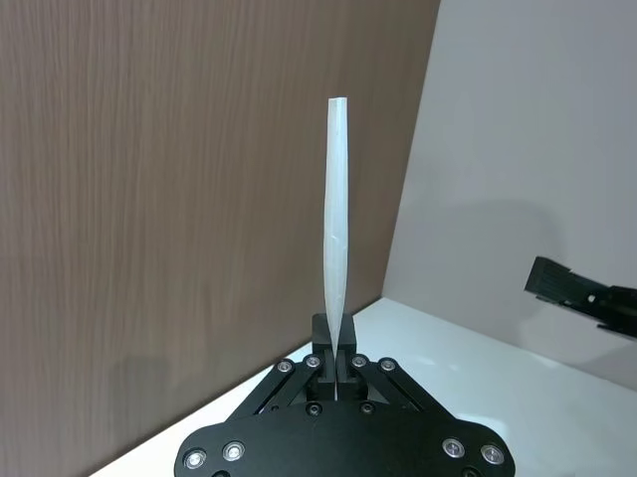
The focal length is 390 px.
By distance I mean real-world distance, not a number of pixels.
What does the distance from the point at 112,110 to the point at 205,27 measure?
0.347 feet

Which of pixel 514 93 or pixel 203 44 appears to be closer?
pixel 203 44

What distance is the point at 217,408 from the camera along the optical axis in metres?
0.45

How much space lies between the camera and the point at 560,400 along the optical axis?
0.56m

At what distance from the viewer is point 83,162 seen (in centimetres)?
26.8

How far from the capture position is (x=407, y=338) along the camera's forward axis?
68.1cm

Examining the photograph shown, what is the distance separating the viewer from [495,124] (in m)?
0.66

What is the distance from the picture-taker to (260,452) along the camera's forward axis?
0.399 ft

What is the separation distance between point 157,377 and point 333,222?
0.31 metres

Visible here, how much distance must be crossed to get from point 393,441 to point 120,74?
285mm

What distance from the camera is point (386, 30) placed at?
55.0 cm

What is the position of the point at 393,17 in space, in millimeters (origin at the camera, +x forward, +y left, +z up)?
(557, -109, 320)

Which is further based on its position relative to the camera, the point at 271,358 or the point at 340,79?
the point at 271,358

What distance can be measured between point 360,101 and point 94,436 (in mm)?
492

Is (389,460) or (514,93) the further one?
(514,93)

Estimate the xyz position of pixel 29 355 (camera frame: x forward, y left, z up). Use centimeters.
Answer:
(27.5, 20.4, -8.2)

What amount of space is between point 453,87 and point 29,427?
2.380 feet

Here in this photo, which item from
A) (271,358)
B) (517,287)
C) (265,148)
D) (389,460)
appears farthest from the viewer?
(517,287)

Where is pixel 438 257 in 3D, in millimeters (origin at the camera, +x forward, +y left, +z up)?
(754, -233, -34)

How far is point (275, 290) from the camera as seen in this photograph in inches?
19.94

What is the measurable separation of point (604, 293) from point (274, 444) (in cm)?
18.6

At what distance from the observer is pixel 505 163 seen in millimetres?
658

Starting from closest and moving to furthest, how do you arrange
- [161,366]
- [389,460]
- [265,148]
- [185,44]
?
[389,460], [185,44], [161,366], [265,148]
